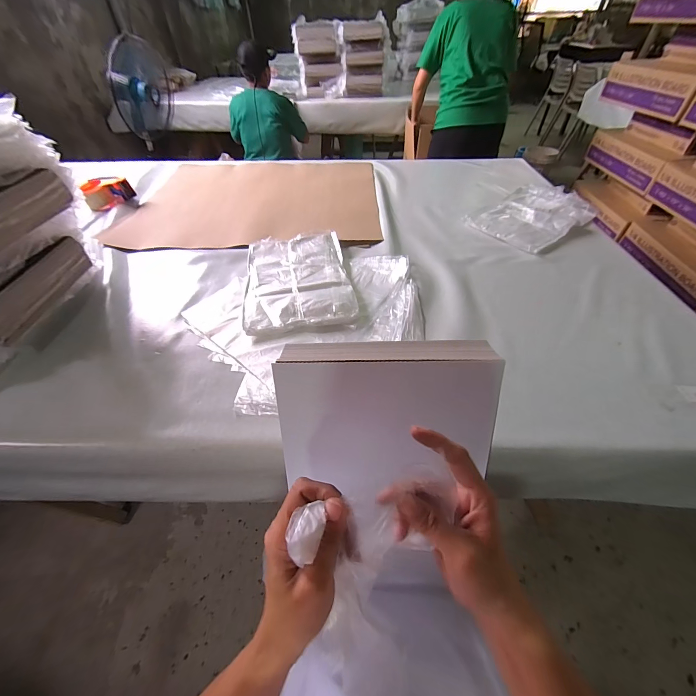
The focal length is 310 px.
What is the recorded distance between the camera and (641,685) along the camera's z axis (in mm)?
827

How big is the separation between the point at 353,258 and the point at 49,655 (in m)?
1.386

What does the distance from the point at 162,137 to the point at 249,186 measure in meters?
1.364

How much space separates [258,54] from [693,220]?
2.013 m

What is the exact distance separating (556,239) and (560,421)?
54.6cm

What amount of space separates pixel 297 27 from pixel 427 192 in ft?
5.373

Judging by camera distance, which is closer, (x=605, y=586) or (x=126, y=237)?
(x=126, y=237)

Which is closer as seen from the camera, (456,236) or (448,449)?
(448,449)

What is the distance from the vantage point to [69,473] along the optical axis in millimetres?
502

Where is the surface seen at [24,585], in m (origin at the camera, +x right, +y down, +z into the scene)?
(-0.991, 0.728, 0.942)

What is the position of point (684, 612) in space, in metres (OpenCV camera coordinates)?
(0.994, 0.783, 0.911)

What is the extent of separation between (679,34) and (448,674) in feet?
6.850

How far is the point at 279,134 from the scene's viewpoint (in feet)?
5.743

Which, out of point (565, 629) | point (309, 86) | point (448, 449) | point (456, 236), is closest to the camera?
point (448, 449)

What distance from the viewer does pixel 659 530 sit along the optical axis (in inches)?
40.69

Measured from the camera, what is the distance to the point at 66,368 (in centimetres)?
56.4

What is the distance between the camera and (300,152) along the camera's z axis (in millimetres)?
2034

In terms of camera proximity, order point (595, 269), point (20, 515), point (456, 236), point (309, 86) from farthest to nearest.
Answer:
point (309, 86) > point (20, 515) > point (456, 236) > point (595, 269)

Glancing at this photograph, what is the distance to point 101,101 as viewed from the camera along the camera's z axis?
6.419 ft

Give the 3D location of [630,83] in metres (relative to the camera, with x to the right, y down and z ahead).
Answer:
(1.142, -1.070, 1.245)

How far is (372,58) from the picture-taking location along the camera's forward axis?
188.0cm

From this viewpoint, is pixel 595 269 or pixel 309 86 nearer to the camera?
pixel 595 269

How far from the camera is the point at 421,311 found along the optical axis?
24.83 inches
